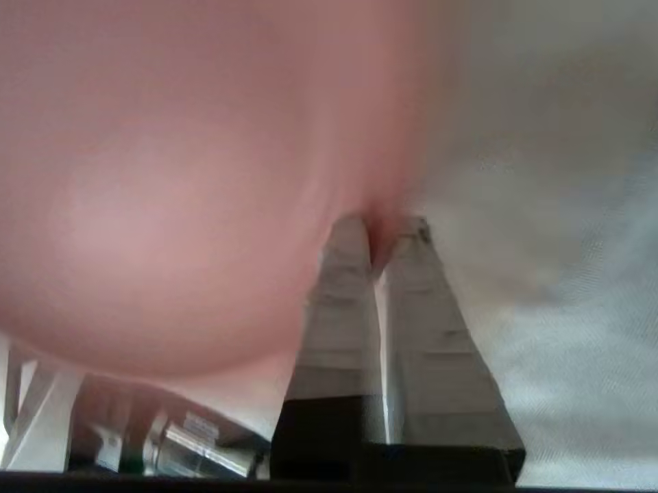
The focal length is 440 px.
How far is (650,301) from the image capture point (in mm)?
117

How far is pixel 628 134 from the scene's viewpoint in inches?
4.23

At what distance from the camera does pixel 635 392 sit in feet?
0.415

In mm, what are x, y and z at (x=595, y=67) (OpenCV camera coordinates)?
(65, -44, 105)

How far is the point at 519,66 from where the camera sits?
0.111 m

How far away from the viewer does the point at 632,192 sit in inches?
4.40

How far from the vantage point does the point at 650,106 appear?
103 millimetres

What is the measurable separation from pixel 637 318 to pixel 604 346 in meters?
0.013

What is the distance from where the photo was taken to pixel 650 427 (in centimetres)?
12.8

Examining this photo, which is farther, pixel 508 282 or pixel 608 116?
pixel 508 282

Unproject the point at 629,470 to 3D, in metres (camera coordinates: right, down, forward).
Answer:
(0.095, 0.071, 0.134)

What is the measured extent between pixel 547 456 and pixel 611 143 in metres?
0.104

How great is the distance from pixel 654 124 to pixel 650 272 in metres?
0.039

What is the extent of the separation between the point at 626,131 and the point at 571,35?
28 millimetres

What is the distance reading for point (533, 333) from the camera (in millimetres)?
137

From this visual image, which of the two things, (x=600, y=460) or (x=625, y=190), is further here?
(x=600, y=460)

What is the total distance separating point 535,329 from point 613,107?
0.068 m

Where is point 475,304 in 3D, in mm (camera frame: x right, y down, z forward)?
(47, 19, 140)

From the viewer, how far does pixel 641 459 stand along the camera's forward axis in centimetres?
13.1
